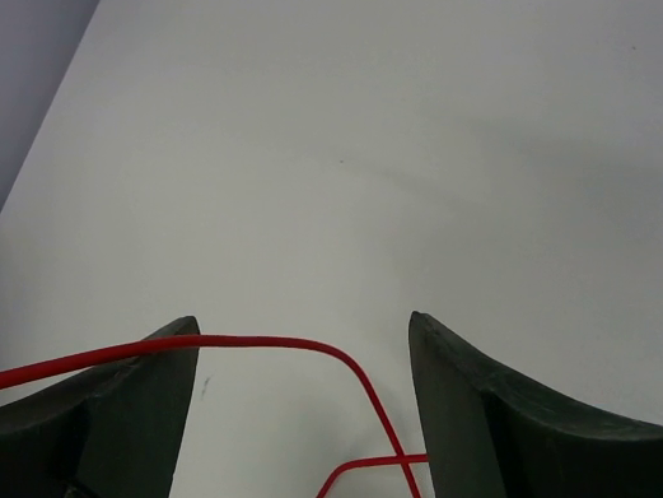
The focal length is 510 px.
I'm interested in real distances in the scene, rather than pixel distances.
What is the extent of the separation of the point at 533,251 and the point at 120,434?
0.159 m

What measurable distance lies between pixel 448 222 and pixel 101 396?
0.166 m

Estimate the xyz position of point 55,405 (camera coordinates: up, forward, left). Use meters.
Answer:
(-0.026, 0.081, 0.046)

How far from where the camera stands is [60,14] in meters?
0.579

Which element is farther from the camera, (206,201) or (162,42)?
(162,42)

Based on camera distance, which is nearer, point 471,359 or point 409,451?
point 471,359

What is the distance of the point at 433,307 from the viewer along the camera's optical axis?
21.2 centimetres

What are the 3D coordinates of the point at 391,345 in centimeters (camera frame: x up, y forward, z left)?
(-4.2, 22.0, -2.6)

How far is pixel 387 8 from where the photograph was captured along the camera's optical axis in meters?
0.276

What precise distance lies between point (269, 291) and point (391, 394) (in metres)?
0.093

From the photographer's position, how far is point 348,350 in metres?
0.232

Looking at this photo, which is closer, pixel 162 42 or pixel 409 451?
pixel 409 451

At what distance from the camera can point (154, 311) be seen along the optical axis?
335 mm

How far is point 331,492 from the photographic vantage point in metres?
0.217

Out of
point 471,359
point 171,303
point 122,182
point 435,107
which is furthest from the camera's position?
point 122,182

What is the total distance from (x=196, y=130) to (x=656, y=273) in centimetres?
29.8

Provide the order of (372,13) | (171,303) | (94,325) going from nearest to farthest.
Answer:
(372,13) → (171,303) → (94,325)

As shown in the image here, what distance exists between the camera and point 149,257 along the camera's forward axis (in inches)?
14.00

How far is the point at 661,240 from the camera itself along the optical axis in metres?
0.169

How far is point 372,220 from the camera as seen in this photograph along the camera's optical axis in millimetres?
244

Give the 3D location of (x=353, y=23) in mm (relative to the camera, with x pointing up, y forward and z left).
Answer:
(128, 290, -12)

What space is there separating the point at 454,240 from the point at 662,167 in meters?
0.078

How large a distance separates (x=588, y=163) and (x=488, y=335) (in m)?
0.075
